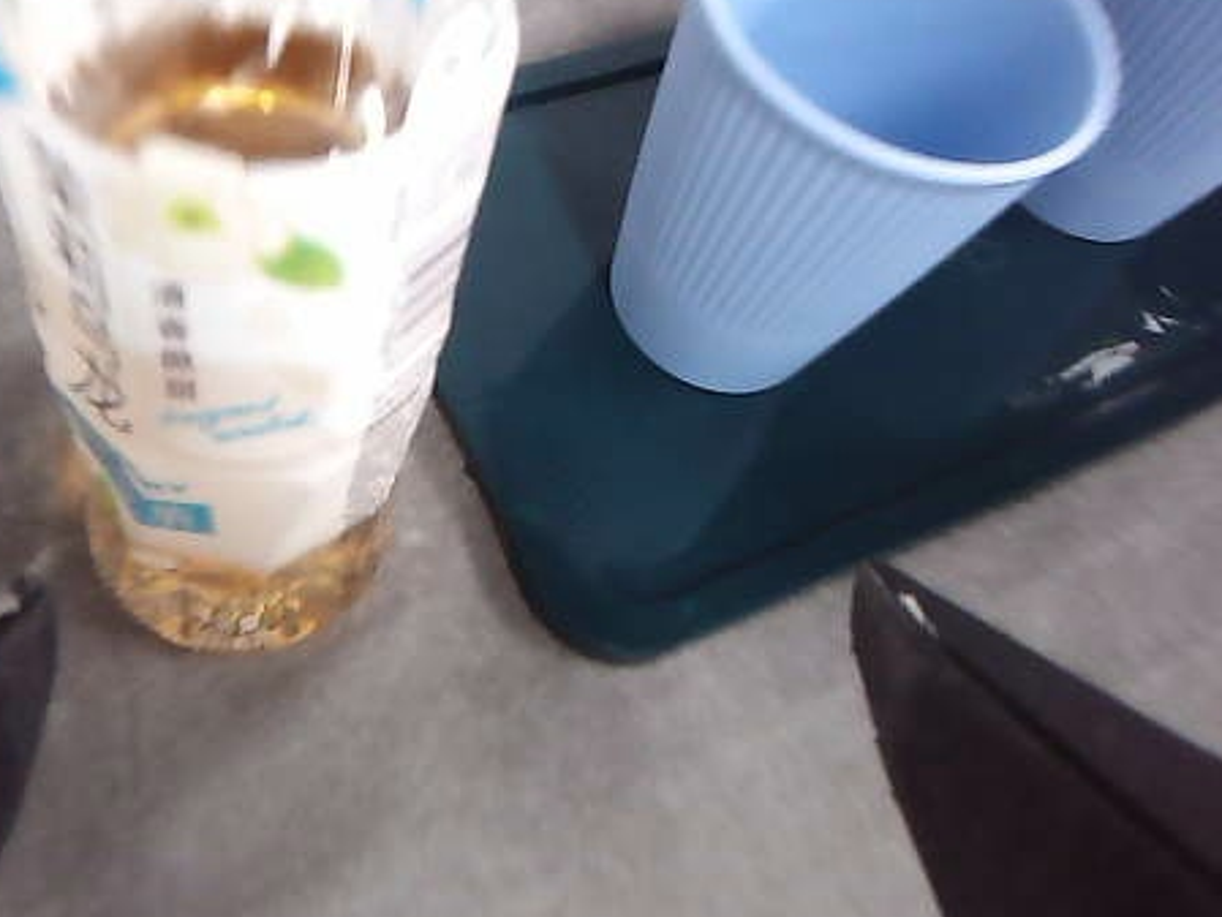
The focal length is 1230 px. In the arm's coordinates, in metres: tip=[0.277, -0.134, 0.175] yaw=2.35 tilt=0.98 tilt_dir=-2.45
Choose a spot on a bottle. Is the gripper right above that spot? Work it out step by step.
Bottle: pixel (235, 6)
Where the gripper would land: (372, 902)
Gap right in the picture ≈ -0.026 m
Gap up in the picture ≈ 0.049 m
Picture right, in the arm's axes = (cos(yaw), sin(yaw)) = (cos(2.35), sin(2.35)) = (-0.703, 0.711)
Picture up, in the arm's axes = (-sin(yaw), cos(yaw)) = (-0.711, -0.703)
Move = gap right · picture right + gap up · picture up = -0.026 · (-0.703, 0.711) + 0.049 · (-0.711, -0.703) = (-0.017, -0.053) m
Target = tip + move = (0.277, -0.134) + (-0.017, -0.053) = (0.260, -0.187) m
Distance to move = √((-0.017)² + (-0.053)²) = 0.056 m
Lined up (within 0.02 m)? 0.056 ≥ 0.02, so no
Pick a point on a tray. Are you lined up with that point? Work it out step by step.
Tray: pixel (659, 504)
Where the gripper would land: (372, 902)
Gap right in the picture ≈ 0.066 m
Gap up in the picture ≈ 0.087 m
Picture right, in the arm's axes = (cos(yaw), sin(yaw)) = (cos(2.35), sin(2.35)) = (-0.703, 0.711)
Picture up, in the arm's axes = (-sin(yaw), cos(yaw)) = (-0.711, -0.703)
Move = gap right · picture right + gap up · picture up = 0.066 · (-0.703, 0.711) + 0.087 · (-0.711, -0.703) = (-0.108, -0.014) m
Target = tip + move = (0.277, -0.134) + (-0.108, -0.014) = (0.169, -0.148) m
Distance to move = √((-0.108)² + (-0.014)²) = 0.109 m
Lined up (within 0.02 m)? 0.109 ≥ 0.02, so no
